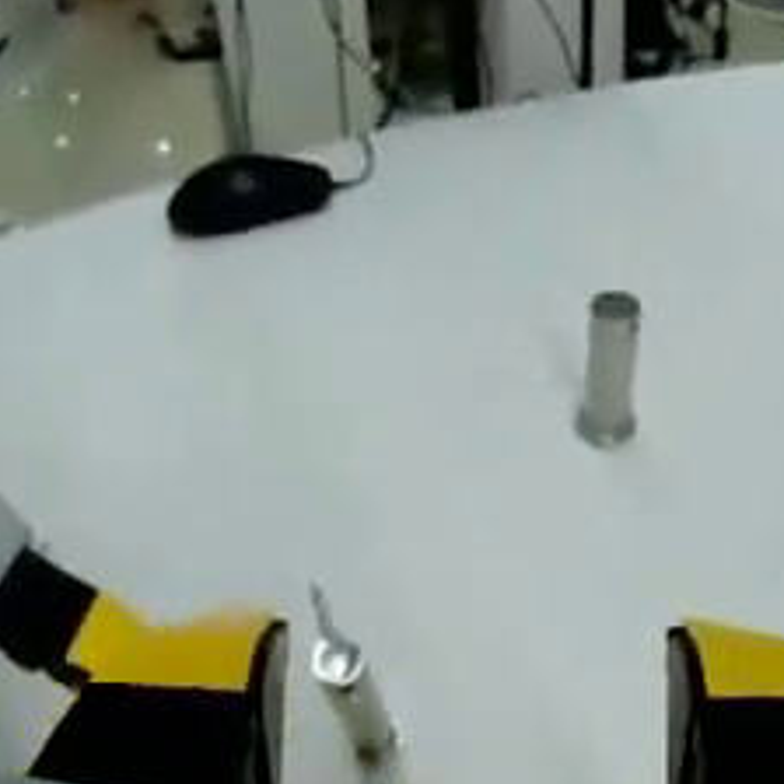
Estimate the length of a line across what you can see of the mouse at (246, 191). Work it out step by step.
Real size ≈ 10.8 cm
Edge pixels: (169, 207), (330, 175)
Size in pixels = √((330 − 169)² + (207 − 175)²) = 164 px
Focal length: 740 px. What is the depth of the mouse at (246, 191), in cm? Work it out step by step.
Distance from the camera = focal length × real size / size in pixels = 740 × 10.8 / 164 = 48.7 cm
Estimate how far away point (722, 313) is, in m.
0.361
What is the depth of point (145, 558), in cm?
26.4
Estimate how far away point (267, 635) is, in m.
0.098
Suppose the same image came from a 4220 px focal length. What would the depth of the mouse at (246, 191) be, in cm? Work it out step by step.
Distance from the camera = focal length × real size / size in pixels = 4220 × 10.8 / 164 = 277.9 cm
